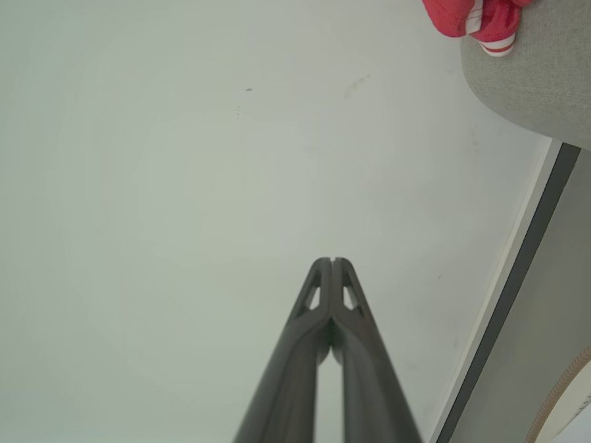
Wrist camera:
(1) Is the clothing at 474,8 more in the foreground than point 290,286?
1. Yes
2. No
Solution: 1
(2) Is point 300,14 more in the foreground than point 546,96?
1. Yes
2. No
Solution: 2
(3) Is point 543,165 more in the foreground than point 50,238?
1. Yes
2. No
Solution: 1
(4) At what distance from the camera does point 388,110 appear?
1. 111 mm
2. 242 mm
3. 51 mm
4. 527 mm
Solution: 4
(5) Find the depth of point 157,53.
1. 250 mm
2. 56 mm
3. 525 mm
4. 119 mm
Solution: 3
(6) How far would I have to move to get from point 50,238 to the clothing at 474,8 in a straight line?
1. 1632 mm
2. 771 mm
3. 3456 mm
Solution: 2
